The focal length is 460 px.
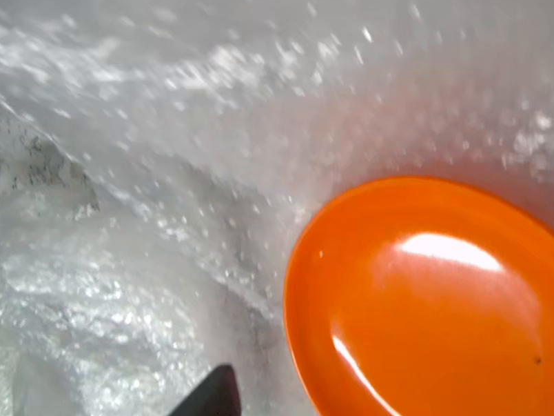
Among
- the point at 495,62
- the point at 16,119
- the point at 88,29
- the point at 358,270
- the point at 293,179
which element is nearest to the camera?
the point at 495,62

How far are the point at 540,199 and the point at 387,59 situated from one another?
82 mm

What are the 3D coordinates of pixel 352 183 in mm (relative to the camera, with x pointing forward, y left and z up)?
(216, -35, 10)

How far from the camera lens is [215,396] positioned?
9.8 centimetres

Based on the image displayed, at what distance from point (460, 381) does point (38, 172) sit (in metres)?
0.325

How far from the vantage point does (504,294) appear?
17.1 centimetres

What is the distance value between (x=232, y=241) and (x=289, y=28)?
4.64 inches

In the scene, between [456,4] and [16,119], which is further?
[16,119]

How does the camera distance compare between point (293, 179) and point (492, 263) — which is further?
point (293, 179)

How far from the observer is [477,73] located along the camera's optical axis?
0.161 m

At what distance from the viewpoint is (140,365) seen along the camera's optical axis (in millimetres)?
275

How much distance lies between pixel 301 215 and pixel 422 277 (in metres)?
0.073

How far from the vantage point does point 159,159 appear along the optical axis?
30.2 cm

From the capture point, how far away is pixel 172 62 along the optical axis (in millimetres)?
271

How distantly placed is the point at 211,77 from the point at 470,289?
164 millimetres

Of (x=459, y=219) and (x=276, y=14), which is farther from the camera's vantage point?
(x=276, y=14)

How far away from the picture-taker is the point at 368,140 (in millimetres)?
203

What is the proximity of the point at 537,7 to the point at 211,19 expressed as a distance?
0.162m

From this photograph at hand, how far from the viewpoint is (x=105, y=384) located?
0.284 meters

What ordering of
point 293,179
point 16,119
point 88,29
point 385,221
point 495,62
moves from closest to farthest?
point 495,62 < point 385,221 < point 293,179 < point 88,29 < point 16,119

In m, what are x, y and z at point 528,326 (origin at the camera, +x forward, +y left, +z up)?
(0.168, -0.097, -0.044)

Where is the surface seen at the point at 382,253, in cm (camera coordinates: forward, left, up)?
(20.2, -4.6, -1.9)

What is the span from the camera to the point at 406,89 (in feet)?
0.602
